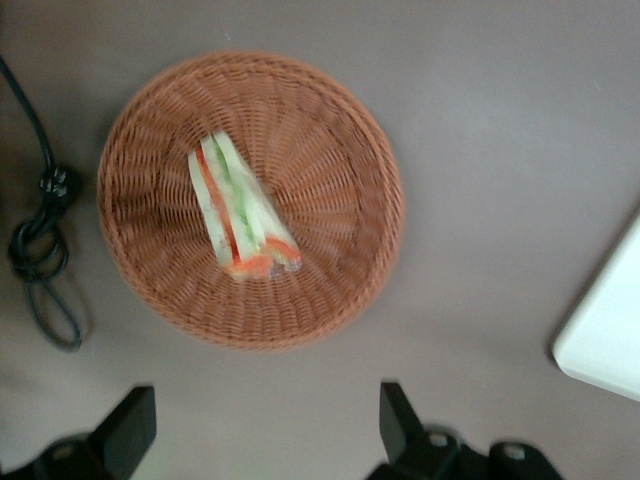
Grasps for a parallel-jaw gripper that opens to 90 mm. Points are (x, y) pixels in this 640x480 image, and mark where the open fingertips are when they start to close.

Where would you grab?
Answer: [[202, 250], [293, 220]]

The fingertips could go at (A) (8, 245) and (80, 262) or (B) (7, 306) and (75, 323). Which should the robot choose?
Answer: A

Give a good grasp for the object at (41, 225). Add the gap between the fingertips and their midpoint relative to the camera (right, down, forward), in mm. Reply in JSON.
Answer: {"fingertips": [[5, 244], [83, 261]], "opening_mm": 86, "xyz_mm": [-311, 9, 431]}

